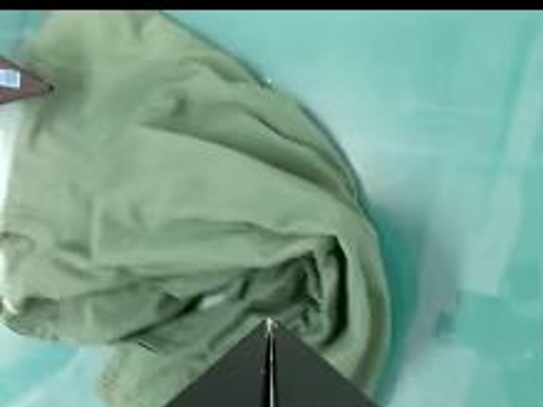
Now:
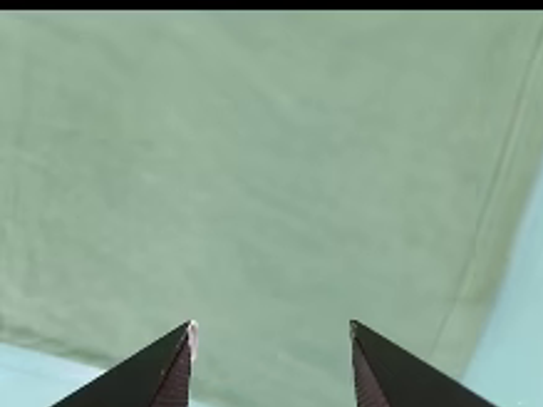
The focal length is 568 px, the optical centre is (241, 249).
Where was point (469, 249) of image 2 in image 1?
out of view
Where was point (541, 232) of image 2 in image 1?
out of view
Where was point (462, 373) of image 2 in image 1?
out of view
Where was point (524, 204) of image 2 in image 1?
out of view
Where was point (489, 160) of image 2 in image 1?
out of view
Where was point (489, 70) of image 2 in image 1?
out of view
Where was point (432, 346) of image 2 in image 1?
out of view
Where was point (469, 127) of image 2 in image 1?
out of view
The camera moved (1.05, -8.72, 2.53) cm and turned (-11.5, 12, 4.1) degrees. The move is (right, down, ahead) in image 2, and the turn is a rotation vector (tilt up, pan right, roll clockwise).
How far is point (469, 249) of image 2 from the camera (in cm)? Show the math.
Match in image 1: out of view, so can't triangulate
Depth by eye ≈ 35.5 cm
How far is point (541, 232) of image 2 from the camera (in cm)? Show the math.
Match in image 1: out of view, so can't triangulate
Depth by eye ≈ 34.6 cm
